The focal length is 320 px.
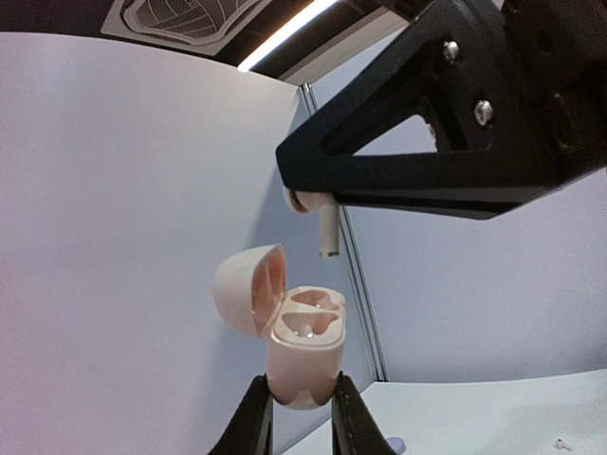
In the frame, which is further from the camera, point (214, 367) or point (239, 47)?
point (239, 47)

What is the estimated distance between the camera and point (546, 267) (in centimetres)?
57.3

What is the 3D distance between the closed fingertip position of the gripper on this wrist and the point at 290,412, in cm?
66.3

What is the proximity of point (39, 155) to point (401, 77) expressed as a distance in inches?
22.12

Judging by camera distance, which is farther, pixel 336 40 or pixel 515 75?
pixel 336 40

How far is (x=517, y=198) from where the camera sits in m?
0.07

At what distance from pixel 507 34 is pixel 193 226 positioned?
59.7 cm

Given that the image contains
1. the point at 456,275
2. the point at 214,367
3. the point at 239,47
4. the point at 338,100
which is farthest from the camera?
the point at 239,47

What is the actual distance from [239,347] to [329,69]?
2.43m

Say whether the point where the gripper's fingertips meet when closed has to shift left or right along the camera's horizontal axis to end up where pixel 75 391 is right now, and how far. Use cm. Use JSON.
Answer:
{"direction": "left", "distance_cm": 34.4}

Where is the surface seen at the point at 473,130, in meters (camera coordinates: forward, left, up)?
(0.079, -0.048, 0.026)

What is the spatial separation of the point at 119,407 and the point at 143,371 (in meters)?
0.08

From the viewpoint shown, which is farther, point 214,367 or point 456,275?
point 456,275

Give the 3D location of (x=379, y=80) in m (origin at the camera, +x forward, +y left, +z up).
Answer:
(0.087, -0.023, 0.042)

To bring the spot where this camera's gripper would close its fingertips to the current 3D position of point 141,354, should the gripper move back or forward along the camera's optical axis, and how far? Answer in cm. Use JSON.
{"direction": "forward", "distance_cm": 37.1}

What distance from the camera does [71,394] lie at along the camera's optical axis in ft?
1.17

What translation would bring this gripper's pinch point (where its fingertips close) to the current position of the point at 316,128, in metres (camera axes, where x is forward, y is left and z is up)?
(0.004, -0.004, 0.082)

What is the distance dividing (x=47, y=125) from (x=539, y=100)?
2.039 ft

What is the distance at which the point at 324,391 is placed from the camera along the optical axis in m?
0.08

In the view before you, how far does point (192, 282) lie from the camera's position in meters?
0.57

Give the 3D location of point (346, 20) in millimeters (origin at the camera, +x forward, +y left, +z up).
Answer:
(2185, -358, 1591)

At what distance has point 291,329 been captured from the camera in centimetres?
8.3

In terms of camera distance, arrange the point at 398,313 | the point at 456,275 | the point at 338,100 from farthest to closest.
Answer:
the point at 398,313 → the point at 456,275 → the point at 338,100

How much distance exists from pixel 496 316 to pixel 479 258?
0.15 m

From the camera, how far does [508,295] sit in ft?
2.10

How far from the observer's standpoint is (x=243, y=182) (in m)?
0.72

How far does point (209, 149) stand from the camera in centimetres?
66.8
